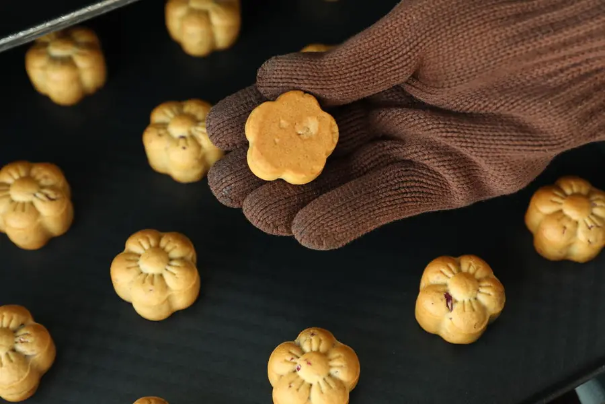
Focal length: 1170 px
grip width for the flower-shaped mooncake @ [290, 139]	4.5 cm
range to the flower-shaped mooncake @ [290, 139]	57.1 cm
